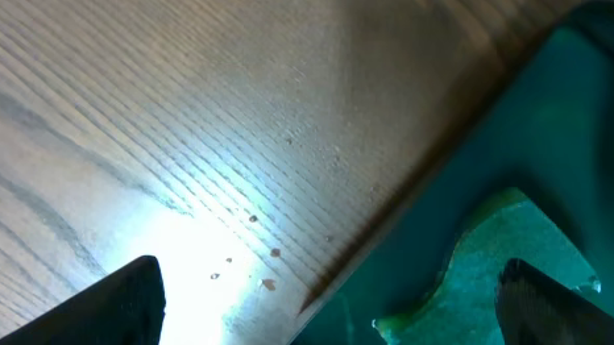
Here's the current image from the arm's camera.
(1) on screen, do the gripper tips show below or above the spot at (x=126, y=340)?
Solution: Above
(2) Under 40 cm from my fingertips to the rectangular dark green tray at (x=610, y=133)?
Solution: Yes
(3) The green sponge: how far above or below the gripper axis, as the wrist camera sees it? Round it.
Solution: Down 13 cm
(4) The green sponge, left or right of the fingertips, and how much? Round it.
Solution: Right 6 cm
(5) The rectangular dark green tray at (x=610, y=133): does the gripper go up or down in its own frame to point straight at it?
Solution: Down
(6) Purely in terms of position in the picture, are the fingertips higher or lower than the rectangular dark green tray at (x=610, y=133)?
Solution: Lower
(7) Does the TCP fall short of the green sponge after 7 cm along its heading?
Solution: Yes
